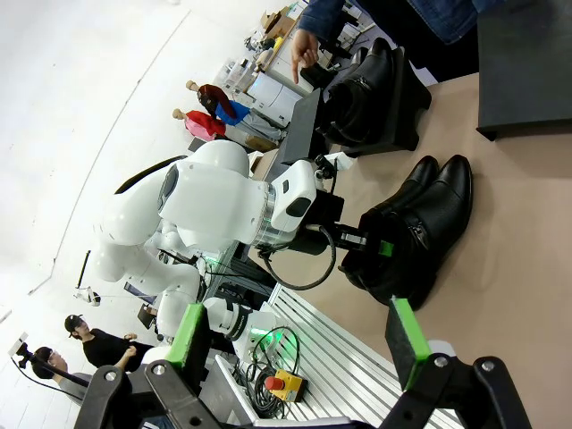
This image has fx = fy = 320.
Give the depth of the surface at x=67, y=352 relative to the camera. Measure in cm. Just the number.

286.6

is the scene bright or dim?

bright, well lit

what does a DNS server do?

translates domain names to IP addresses

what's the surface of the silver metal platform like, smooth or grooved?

grooved, with parallel lines

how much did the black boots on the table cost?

Can't tell the price from a photo.

